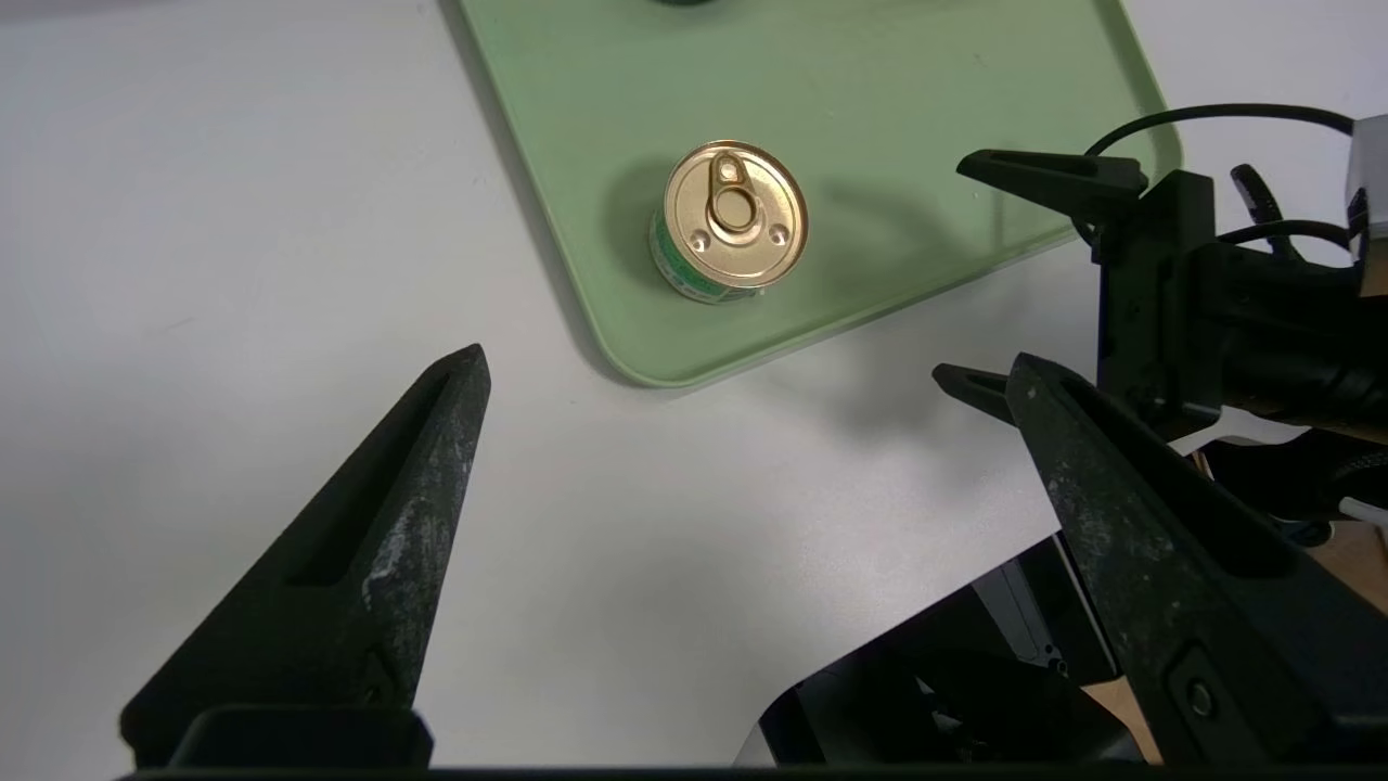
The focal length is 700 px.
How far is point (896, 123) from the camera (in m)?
0.371
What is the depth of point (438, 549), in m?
0.098
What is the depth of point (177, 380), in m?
0.262
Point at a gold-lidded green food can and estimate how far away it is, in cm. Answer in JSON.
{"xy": [730, 220], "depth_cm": 29.9}
